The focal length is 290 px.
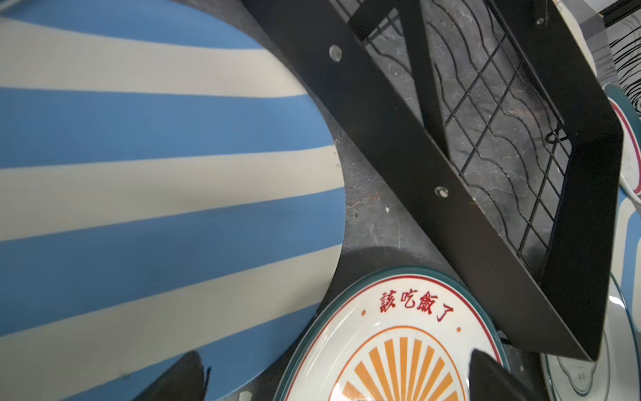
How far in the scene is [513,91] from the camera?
0.986ft

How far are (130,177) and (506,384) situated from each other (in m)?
0.177

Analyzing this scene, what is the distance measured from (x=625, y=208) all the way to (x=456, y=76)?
1.316ft

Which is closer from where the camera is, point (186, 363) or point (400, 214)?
point (186, 363)

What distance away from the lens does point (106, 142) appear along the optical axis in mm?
152

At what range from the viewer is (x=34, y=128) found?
5.56 inches

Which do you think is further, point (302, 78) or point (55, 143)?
point (302, 78)

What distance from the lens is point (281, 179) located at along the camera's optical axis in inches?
7.34

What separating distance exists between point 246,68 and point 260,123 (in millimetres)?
35

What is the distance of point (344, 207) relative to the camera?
19.4 cm

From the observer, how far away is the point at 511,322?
7.94 inches

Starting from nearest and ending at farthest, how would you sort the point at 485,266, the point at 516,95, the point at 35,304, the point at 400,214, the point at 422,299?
the point at 35,304 < the point at 485,266 < the point at 422,299 < the point at 400,214 < the point at 516,95

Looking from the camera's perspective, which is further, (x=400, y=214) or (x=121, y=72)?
(x=400, y=214)

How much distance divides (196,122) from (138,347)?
11.3cm

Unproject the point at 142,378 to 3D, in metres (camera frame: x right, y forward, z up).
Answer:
(-0.081, 0.135, -0.076)

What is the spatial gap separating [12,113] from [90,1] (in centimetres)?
6.5

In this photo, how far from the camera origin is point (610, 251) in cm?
22.2

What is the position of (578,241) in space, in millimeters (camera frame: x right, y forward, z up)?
(239, 250, -35)

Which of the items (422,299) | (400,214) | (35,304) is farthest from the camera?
(400,214)

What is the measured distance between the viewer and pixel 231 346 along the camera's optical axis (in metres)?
0.154

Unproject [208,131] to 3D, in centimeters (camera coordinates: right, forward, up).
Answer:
(-6.6, 17.5, 3.8)

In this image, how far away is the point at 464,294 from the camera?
0.211 metres

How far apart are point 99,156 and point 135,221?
35mm
